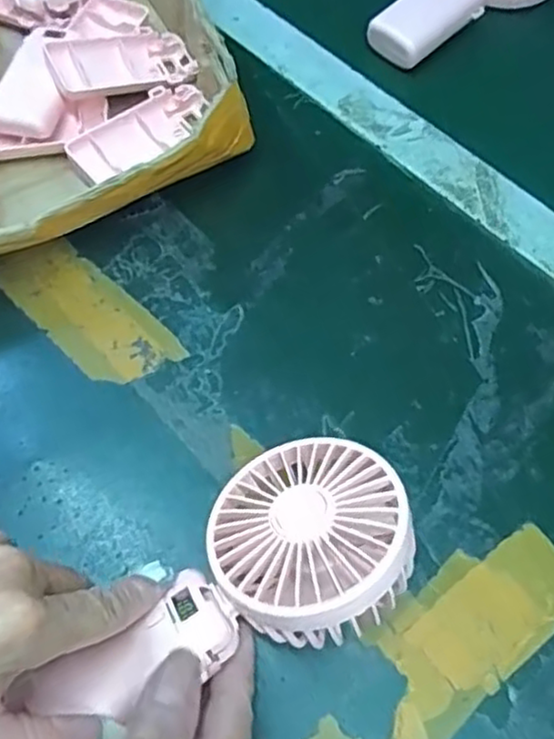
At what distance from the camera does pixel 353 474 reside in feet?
0.994

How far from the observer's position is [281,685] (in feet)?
1.037

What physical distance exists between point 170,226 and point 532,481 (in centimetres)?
25.4

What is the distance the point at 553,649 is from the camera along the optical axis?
12.98 inches

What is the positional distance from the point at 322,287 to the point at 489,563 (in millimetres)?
176

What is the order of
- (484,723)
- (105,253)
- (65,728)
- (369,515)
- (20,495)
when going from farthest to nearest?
(105,253) > (20,495) > (484,723) > (369,515) > (65,728)

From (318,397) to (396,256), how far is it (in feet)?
0.351

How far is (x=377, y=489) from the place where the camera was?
29.5 centimetres

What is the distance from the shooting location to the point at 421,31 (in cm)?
47.8

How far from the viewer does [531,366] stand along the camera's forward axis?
0.392m

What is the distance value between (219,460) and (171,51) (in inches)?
11.30

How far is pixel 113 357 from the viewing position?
0.384 metres

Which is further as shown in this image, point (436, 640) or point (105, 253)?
point (105, 253)

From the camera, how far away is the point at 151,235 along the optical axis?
0.418m

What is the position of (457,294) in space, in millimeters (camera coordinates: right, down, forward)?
(107, -45, 408)

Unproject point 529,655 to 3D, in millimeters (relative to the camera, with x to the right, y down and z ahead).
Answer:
(118, 133, 328)

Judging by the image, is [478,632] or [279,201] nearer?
[478,632]

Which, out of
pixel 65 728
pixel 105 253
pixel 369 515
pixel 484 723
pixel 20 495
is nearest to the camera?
pixel 65 728

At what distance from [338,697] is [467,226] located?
277 mm

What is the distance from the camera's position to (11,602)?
0.227 metres

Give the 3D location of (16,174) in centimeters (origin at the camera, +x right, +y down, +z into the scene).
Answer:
(-16.2, -12.2, 42.4)

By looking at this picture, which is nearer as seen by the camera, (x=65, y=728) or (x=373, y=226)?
(x=65, y=728)

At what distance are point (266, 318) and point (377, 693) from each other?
0.198 meters
